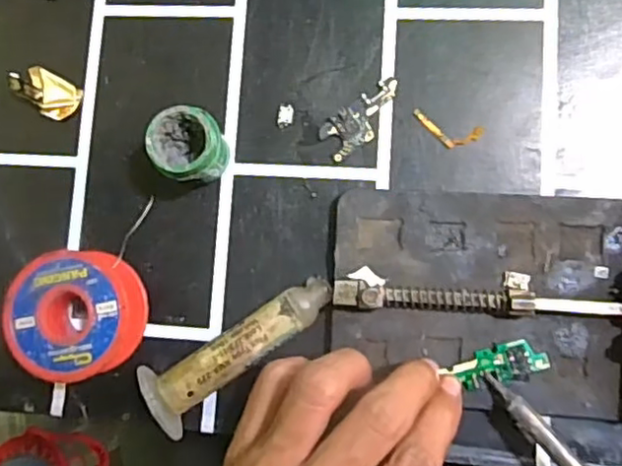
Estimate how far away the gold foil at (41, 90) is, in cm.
31.1
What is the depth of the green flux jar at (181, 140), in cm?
28.4
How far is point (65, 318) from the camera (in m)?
0.269
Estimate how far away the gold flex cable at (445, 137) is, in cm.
28.7
